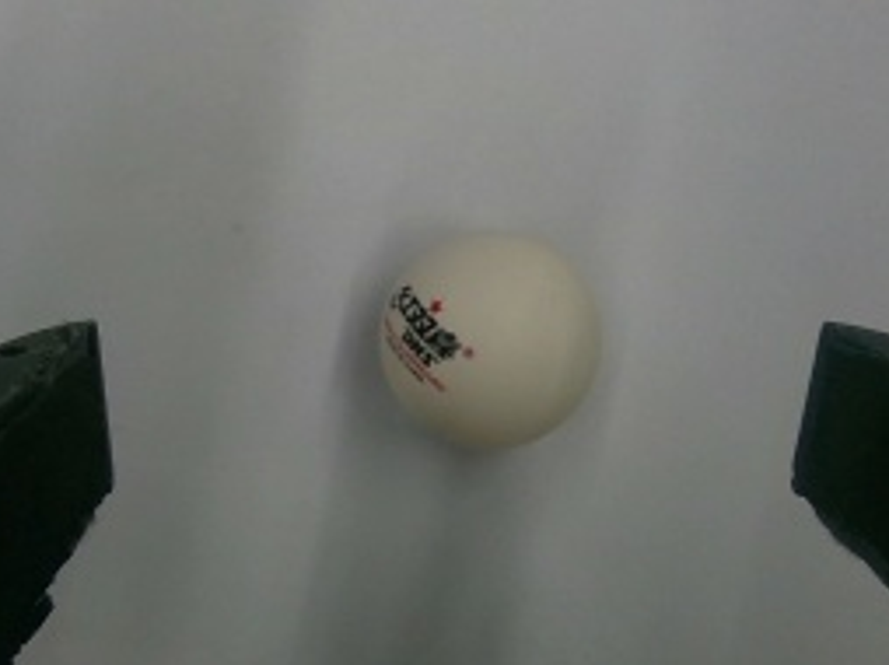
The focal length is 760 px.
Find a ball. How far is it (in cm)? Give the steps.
Pixel: (491, 344)
Opposite edges: (379, 341), (600, 341)
Size in the image = 600 - 379 = 221 px
Physical size: about 3.7 cm
Depth = focal length * physical size / size in the image = 760 * 3.7 / 221 = 12.7 cm
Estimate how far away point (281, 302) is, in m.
0.161
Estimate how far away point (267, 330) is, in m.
0.161
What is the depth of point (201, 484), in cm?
16.2
